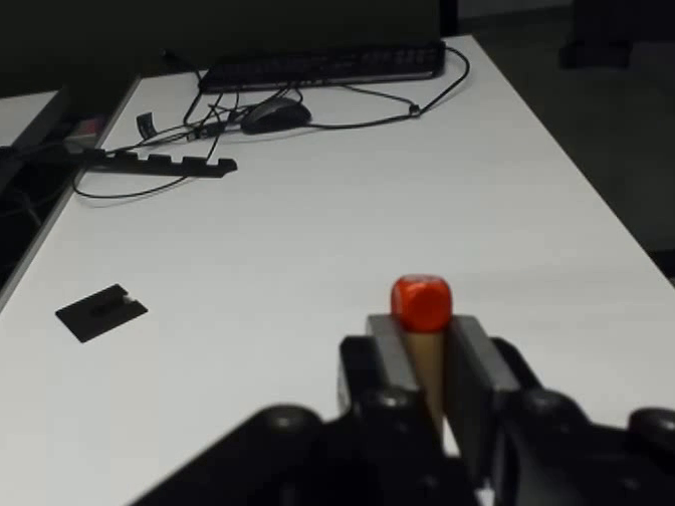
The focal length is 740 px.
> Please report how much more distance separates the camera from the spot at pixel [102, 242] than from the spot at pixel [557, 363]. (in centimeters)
30 centimeters
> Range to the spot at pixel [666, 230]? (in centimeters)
224 centimeters
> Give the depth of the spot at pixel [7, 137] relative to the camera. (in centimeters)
124 centimeters
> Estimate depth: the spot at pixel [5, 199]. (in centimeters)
114 centimeters
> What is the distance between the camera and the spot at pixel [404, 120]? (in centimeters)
117 centimeters
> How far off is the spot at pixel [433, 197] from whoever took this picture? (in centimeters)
93 centimeters
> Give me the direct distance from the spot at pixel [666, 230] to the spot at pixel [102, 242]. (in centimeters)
181 centimeters
